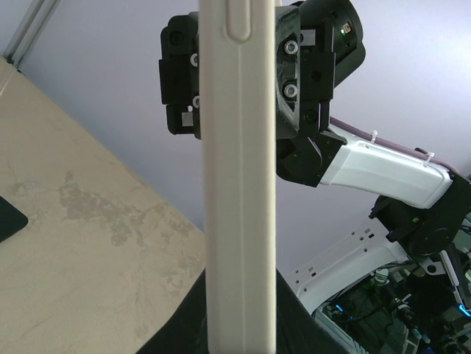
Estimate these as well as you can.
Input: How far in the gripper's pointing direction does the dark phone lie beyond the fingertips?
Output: Approximately 0.25 meters.
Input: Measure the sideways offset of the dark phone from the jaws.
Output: For the dark phone: 0.30 meters left.
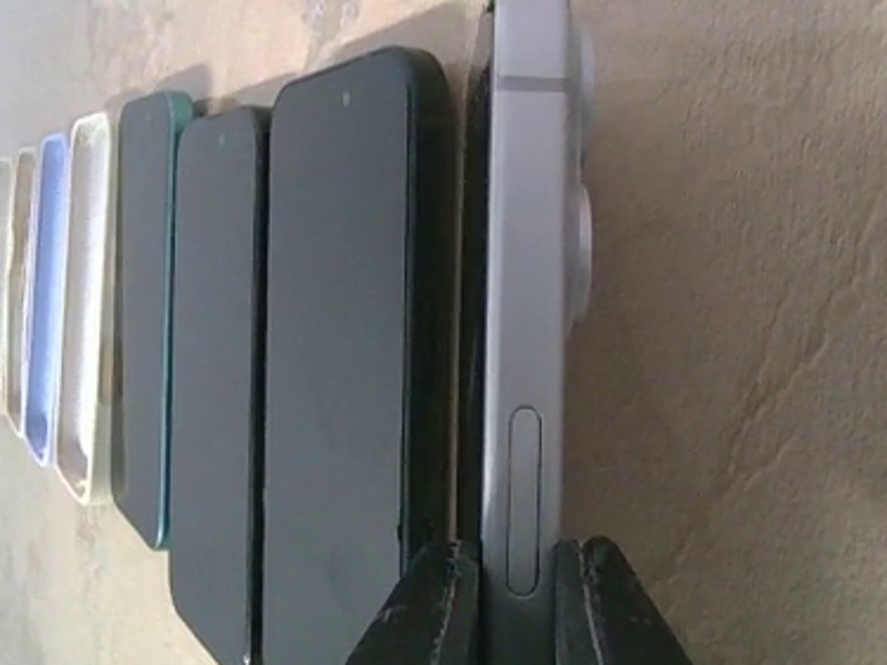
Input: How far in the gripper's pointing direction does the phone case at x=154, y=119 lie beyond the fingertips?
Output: Approximately 0.21 meters.
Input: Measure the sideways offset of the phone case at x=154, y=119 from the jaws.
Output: For the phone case at x=154, y=119: 0.12 meters left.
